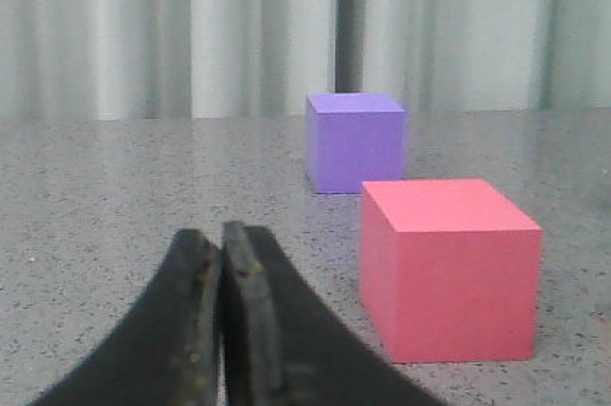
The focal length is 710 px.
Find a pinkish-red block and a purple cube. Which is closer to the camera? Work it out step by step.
Pinkish-red block: pixel (447, 247), depth ≈ 29.1 cm
Purple cube: pixel (354, 131), depth ≈ 49.1 cm
Compare the depths: 29.1 < 49.1
Closer: pinkish-red block
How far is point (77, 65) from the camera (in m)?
0.715
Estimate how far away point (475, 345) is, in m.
0.303
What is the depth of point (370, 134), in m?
0.492
